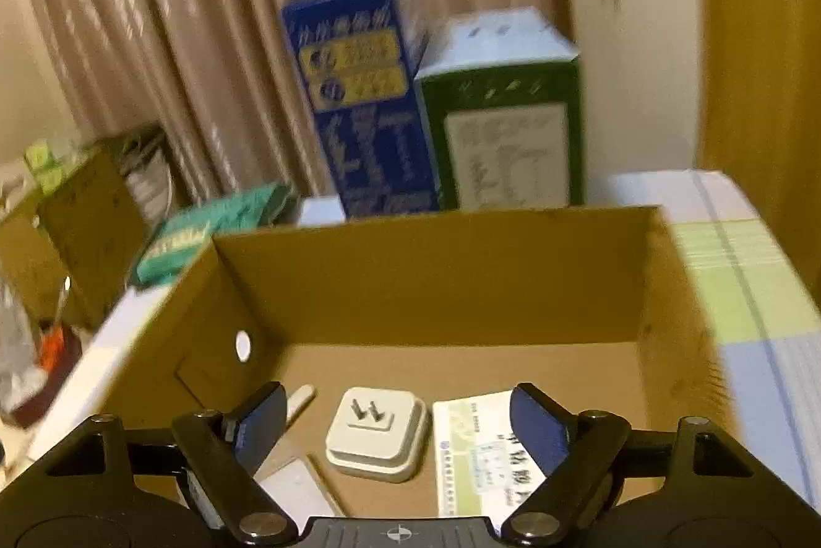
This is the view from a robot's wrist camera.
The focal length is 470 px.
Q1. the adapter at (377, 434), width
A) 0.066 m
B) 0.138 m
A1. A

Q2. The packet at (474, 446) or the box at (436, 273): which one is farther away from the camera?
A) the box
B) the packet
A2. A

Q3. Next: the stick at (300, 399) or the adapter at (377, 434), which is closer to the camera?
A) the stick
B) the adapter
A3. B

